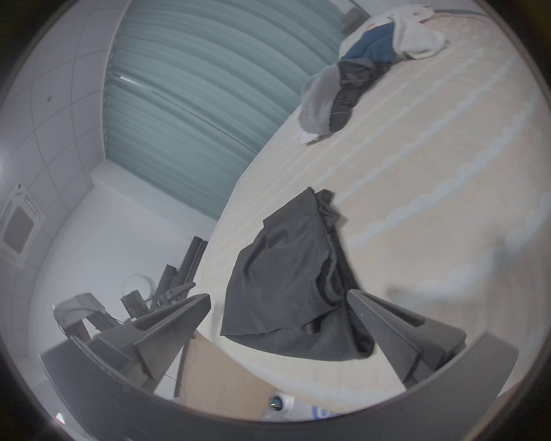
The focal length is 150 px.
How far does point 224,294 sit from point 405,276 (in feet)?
1.381

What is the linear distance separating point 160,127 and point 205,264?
1.864 m

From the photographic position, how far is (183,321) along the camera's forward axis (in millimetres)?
58

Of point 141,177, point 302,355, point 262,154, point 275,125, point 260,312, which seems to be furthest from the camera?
point 141,177

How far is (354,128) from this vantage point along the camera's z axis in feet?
0.816

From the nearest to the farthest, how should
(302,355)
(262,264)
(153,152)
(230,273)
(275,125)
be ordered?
(302,355), (262,264), (230,273), (275,125), (153,152)

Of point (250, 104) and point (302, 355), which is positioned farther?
point (250, 104)

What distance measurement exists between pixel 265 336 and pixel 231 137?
5.926 ft

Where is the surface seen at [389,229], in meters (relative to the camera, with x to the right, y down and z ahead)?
(0.114, 0.009, 0.126)

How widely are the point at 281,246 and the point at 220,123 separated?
1.716 meters

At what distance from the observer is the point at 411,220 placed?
0.357 feet

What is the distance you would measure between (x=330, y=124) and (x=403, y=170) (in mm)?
232

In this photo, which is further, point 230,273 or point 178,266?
point 178,266

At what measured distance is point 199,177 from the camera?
199.0 centimetres

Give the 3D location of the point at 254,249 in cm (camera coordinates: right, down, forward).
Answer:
(-4.2, 5.9, 30.1)

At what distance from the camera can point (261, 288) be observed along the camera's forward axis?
0.234 metres

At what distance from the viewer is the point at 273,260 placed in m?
0.240

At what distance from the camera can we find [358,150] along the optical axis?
214mm

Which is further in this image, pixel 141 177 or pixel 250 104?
pixel 141 177

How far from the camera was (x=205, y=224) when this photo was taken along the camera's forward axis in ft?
8.557

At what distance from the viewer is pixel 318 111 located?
0.286 m

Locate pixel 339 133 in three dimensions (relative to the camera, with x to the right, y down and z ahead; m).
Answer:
(0.144, -0.194, 0.290)

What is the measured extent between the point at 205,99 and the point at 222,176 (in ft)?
3.276
